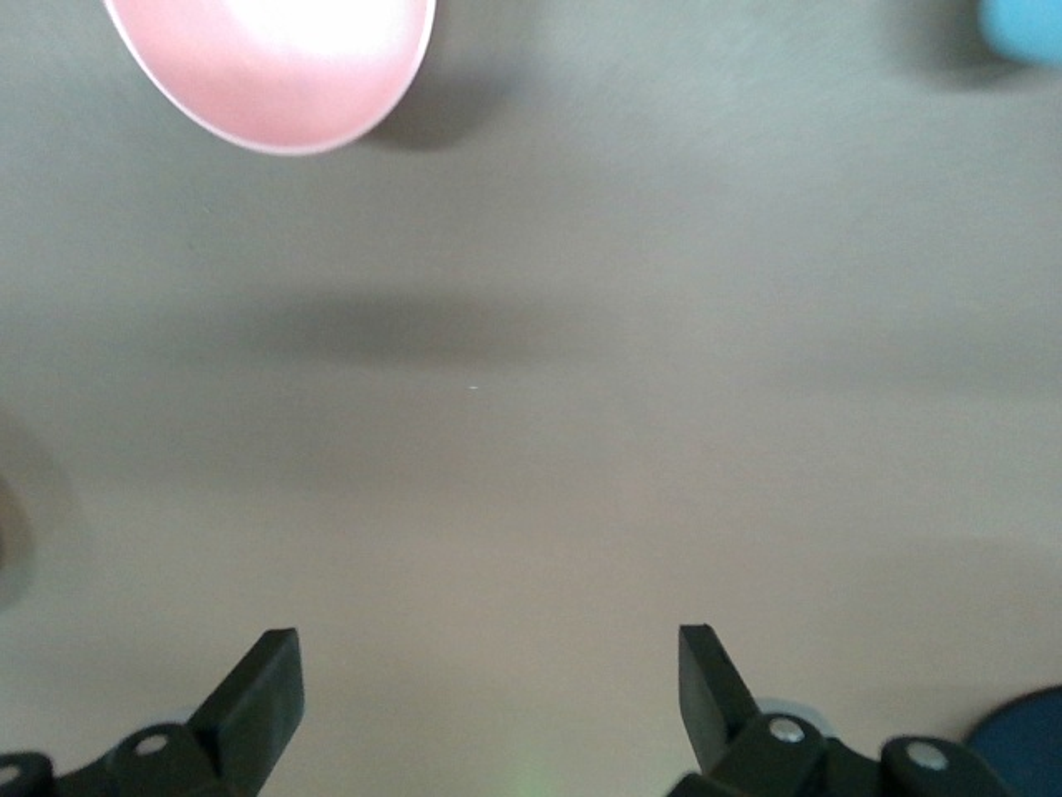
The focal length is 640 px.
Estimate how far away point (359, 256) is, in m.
0.358
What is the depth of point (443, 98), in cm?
31.9
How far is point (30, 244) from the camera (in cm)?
36.9
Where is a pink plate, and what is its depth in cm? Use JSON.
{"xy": [277, 75], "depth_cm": 30.6}
